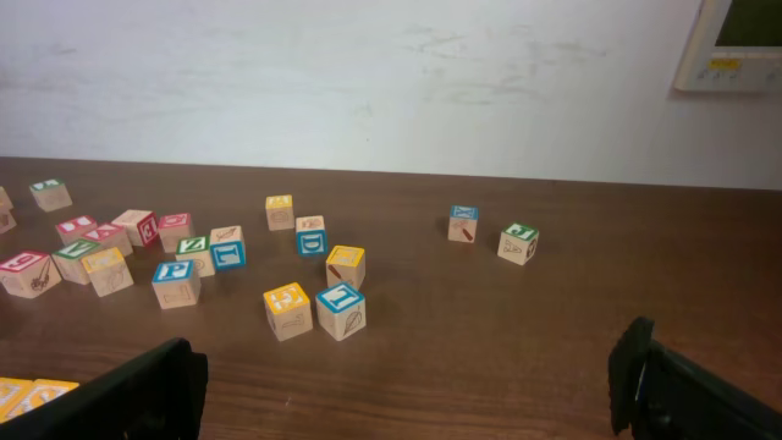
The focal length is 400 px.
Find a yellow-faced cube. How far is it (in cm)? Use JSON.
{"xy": [288, 312], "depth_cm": 31.7}
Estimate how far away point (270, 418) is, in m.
0.267
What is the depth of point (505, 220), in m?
0.507
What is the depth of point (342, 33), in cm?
54.3
